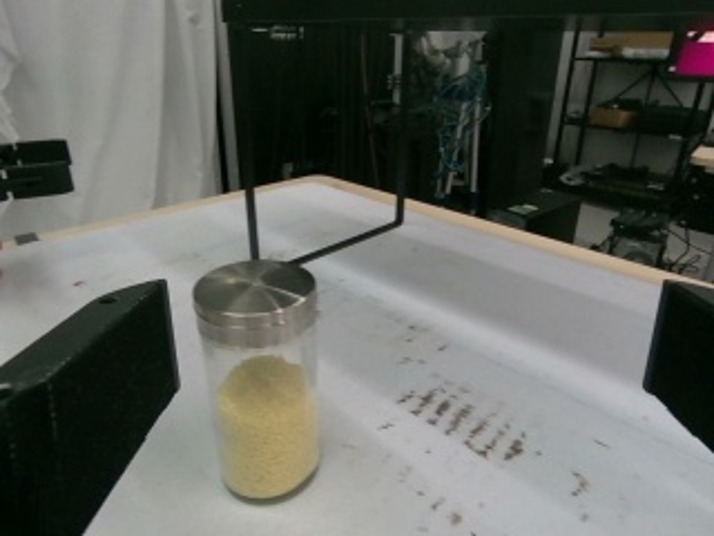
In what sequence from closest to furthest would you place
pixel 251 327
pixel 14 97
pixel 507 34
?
pixel 251 327 → pixel 14 97 → pixel 507 34

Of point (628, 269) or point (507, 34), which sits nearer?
point (628, 269)

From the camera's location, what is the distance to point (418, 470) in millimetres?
237

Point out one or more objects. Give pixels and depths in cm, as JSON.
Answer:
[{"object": "jar", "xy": [257, 378], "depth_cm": 19.0}]

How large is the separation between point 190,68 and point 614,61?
2304 millimetres

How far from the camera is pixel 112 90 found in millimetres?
1585

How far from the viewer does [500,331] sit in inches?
13.86

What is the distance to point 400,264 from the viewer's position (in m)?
0.456

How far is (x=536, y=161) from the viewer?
2.487m

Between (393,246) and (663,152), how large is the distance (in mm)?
2937

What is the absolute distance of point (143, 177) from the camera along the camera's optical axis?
1661 mm

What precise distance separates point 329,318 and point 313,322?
0.560ft

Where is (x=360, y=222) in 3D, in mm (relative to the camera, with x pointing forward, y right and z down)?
(560, 4, -53)

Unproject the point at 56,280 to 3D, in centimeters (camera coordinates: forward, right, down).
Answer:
(42.0, -25.8, 1.1)

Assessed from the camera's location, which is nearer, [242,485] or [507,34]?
[242,485]

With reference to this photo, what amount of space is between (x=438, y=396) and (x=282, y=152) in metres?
1.957

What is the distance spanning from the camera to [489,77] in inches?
93.13

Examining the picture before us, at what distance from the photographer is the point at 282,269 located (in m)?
0.209
